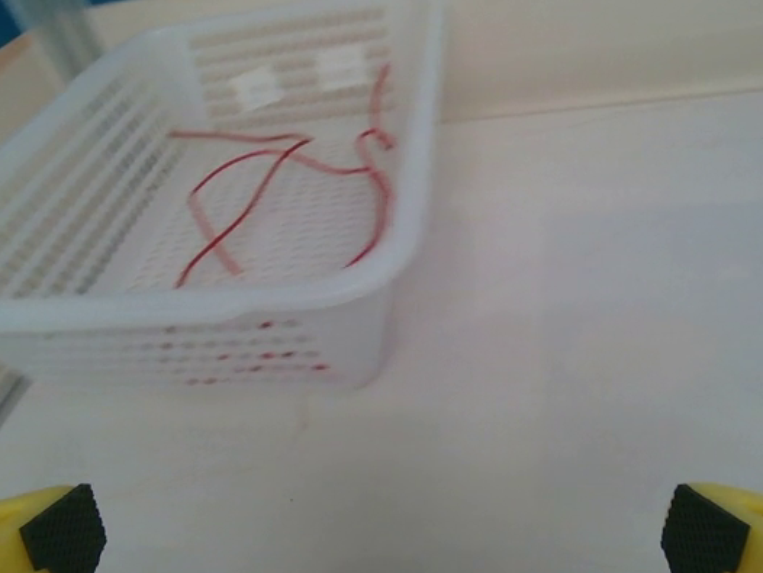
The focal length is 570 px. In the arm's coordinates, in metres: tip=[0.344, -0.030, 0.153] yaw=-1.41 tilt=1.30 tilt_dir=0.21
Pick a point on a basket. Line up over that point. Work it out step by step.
Basket: at (47, 258)
Spot straight below the gripper: below the image
Gap right in the image ≈ -0.218 m
Gap up in the image ≈ 0.229 m
Image right, in the arm's axes = (cos(yaw), sin(yaw)) = (cos(-1.41), sin(-1.41)) = (0.160, -0.987)
Image up, in the arm's axes = (-sin(yaw), cos(yaw)) = (0.987, 0.160)
Move = gap right * image right + gap up * image up = -0.218 * (0.160, -0.987) + 0.229 * (0.987, 0.160) = (0.191, 0.252) m
Goal = tip + move = (0.344, -0.030) + (0.191, 0.252) = (0.535, 0.222) m
Distance to move = sqrt(0.191^2 + 0.252^2) = 0.316 m
Lined up to begin with (within 0.02 m)? 0.316 >= 0.02, so no
